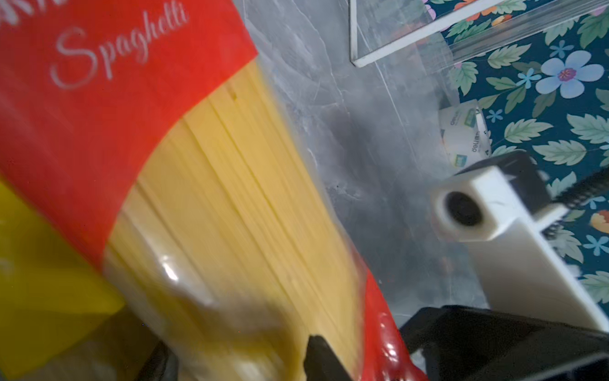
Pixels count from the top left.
Query: Find the distance between point (602, 355) and point (461, 3).
A) 127.6 centimetres B) 71.6 centimetres
Result: B
Query: Find the distance between point (541, 212) and point (303, 122).
A) 7.9 centimetres B) 42.8 centimetres C) 13.9 centimetres D) 24.4 centimetres
Result: C
Query: Find the distance between point (396, 17) and point (432, 327).
A) 132.9 centimetres B) 238.4 centimetres C) 41.3 centimetres D) 74.1 centimetres
Result: C
Query: Is point (602, 355) nearer the camera than point (461, 3) is?
A) No B) Yes
Result: B
Query: Does point (396, 17) lie beyond 24 centimetres of the camera?
A) Yes B) No
Result: A
Query: Farther one, point (541, 212) or point (303, 122)?
A) point (541, 212) B) point (303, 122)
Result: B
Query: Estimate depth: point (397, 4).
A) 224.2 centimetres B) 483.5 centimetres C) 104.0 centimetres D) 48.2 centimetres
Result: D
Query: Give me the depth of point (432, 327).
A) 19.1 centimetres B) 30.7 centimetres
Result: A
